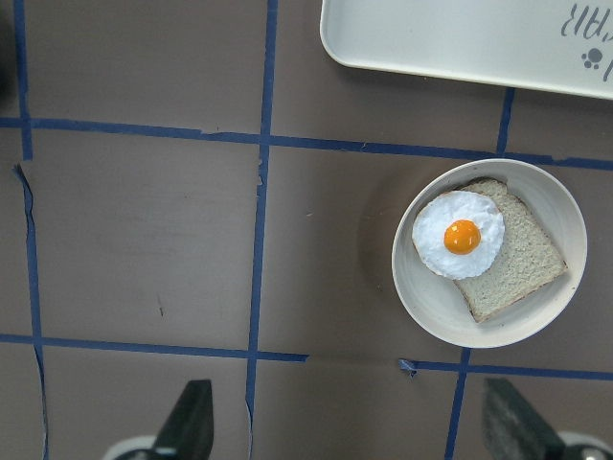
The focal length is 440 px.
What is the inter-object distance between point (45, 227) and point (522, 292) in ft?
1.672

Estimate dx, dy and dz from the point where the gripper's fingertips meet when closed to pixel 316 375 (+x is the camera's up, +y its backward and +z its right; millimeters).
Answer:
(-109, -349, -5)

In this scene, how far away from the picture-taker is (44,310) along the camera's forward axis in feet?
1.609

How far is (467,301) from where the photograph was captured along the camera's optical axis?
0.471 meters

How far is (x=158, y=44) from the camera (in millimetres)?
432

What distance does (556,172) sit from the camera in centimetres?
46.1

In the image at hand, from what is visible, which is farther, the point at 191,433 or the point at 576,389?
the point at 576,389

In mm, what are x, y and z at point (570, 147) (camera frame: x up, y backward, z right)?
(85, -456, 268)

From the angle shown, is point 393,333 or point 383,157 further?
point 393,333

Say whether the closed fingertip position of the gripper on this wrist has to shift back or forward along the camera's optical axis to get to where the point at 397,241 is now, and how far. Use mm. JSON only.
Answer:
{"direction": "forward", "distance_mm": 284}

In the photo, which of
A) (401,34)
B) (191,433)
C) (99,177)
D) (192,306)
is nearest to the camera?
(191,433)

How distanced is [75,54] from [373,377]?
46.3cm

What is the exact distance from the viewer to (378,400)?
51.7cm

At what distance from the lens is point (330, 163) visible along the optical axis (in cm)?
45.8

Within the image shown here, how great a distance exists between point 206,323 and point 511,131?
0.384 metres

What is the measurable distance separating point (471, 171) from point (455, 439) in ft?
1.055

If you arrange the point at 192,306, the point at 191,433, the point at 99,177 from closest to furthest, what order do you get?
the point at 191,433 → the point at 99,177 → the point at 192,306

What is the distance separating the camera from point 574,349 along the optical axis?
505 mm

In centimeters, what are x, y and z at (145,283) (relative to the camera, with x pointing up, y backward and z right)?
(-5.9, -48.4, -18.1)

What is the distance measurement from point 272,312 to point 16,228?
28.7 centimetres

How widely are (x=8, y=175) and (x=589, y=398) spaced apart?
69.3 cm

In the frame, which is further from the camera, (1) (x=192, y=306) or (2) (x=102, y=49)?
(1) (x=192, y=306)

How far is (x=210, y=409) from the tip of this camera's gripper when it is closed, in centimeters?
4.7

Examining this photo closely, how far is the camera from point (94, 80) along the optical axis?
439 mm

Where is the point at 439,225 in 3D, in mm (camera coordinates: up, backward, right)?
(3, -443, 128)

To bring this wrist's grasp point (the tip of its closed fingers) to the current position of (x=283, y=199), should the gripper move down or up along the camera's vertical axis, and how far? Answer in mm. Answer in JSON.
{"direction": "up", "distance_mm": 89}

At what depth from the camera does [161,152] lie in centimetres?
45.4
